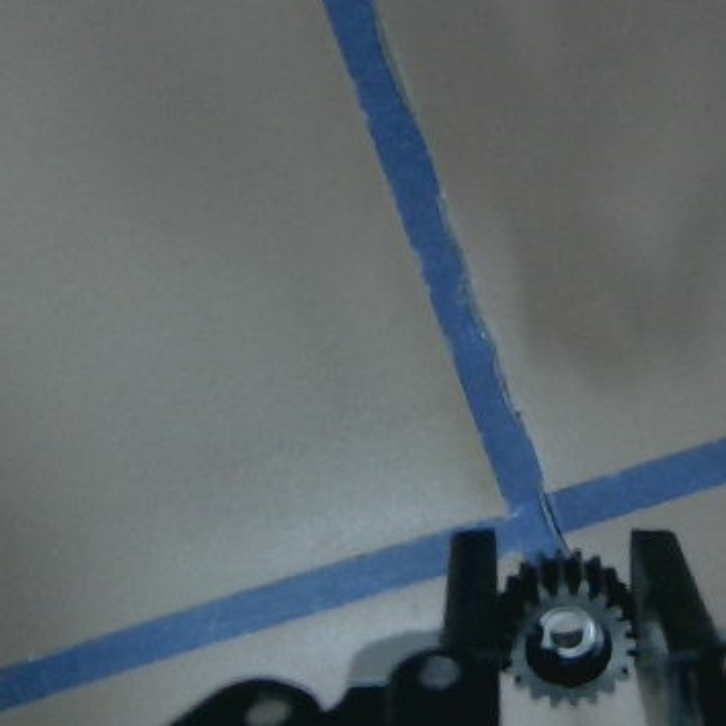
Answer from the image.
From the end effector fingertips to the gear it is 1.4 centimetres.
